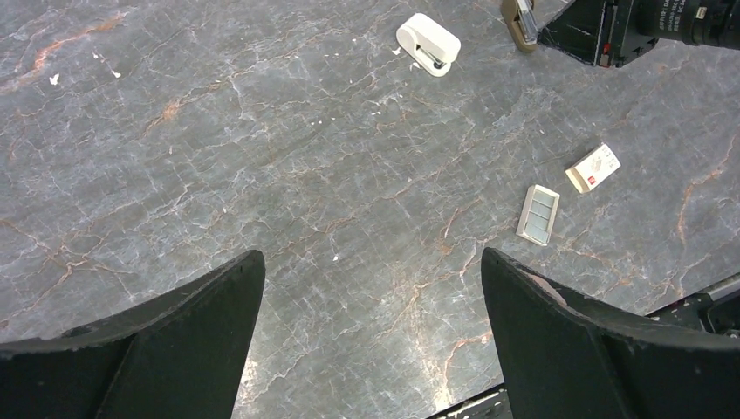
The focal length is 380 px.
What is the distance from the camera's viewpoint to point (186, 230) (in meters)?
0.32

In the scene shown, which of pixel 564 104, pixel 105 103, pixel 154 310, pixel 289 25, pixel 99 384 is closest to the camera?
pixel 99 384

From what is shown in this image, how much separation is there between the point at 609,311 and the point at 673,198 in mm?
463

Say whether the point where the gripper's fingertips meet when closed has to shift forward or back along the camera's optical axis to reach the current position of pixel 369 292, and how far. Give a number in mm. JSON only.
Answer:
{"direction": "forward", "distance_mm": 195}

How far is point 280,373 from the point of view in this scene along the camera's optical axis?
1.033ft

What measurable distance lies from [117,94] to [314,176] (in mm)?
187

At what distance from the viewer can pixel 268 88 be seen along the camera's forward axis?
0.36 meters

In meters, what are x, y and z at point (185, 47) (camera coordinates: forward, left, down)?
(0.352, 0.179, -0.154)

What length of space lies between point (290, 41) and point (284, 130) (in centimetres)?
9.5

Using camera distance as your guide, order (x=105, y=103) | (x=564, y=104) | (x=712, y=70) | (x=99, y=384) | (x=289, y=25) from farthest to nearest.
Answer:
(x=712, y=70) > (x=564, y=104) > (x=289, y=25) > (x=105, y=103) > (x=99, y=384)

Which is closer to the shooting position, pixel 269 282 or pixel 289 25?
pixel 269 282

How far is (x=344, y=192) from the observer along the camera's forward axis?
0.36m

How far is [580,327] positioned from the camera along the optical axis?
0.08 metres

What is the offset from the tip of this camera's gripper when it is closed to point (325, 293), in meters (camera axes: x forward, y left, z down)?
(0.186, 0.043, 0.055)

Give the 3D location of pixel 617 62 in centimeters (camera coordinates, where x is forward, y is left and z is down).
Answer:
(30.6, -19.8, -12.2)

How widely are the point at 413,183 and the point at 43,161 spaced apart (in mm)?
319

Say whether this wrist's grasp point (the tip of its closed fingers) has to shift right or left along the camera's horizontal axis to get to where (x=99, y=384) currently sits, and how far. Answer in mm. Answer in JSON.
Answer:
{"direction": "left", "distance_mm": 43}

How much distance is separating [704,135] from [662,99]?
0.07 m

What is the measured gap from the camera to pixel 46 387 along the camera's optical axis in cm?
5.2

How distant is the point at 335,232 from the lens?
1.142ft

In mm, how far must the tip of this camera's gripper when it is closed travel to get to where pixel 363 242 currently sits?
203

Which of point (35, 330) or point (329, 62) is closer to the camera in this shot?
point (35, 330)

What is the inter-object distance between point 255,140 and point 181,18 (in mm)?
140

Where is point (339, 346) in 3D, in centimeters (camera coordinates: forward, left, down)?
(32.9, 3.1, 11.8)

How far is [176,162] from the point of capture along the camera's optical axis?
331 millimetres

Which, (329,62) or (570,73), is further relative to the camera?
(570,73)

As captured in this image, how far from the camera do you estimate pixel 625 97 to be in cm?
45.6
